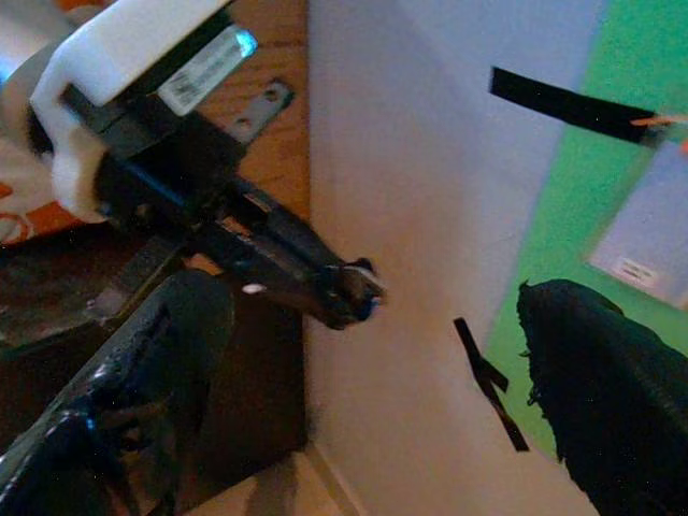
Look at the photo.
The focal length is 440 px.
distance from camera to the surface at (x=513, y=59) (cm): 29.4
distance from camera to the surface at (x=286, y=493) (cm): 88.2
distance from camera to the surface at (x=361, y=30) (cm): 41.7
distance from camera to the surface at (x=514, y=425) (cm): 39.6
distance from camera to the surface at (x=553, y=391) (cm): 8.4
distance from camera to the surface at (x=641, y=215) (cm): 24.3
